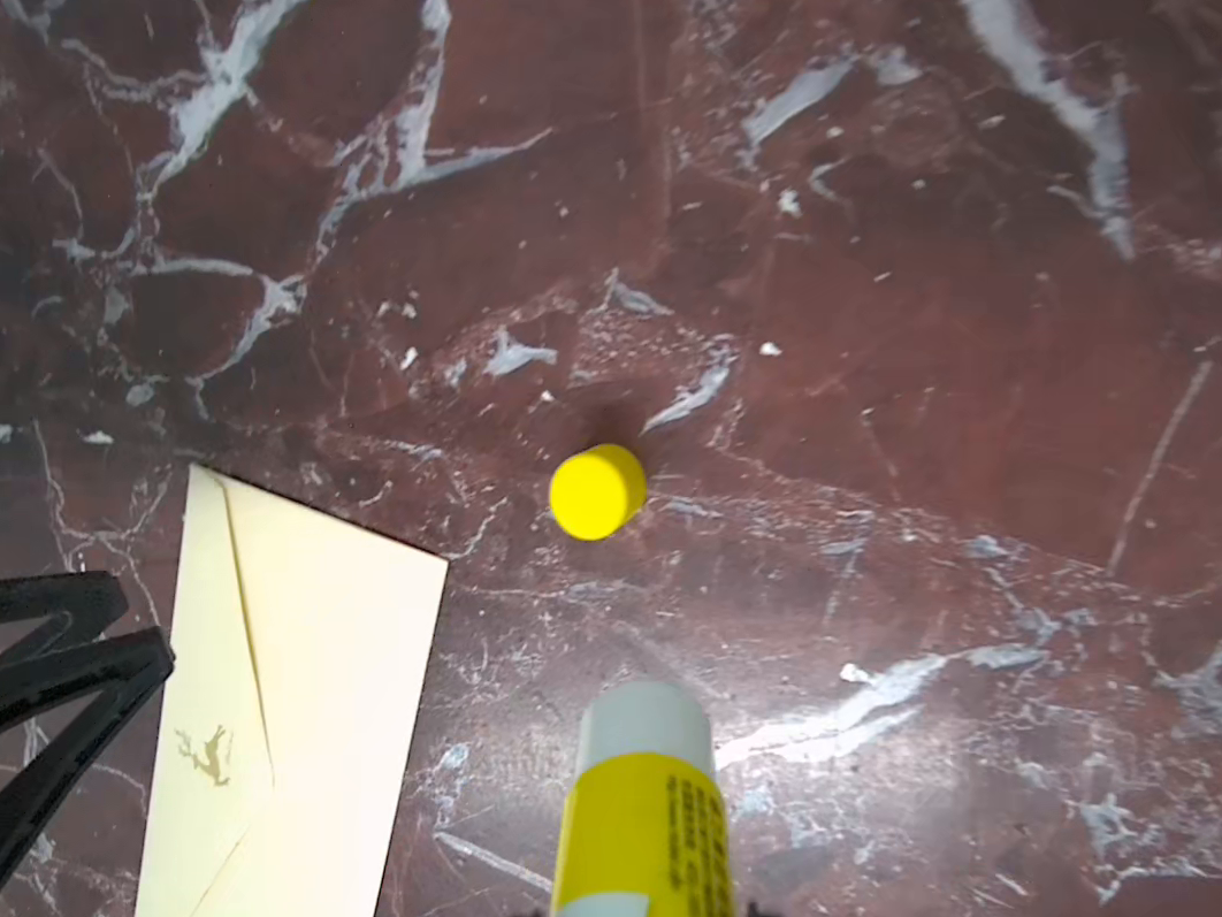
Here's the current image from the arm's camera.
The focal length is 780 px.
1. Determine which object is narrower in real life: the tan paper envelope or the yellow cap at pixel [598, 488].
The yellow cap
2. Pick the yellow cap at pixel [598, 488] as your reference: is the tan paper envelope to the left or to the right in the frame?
Left
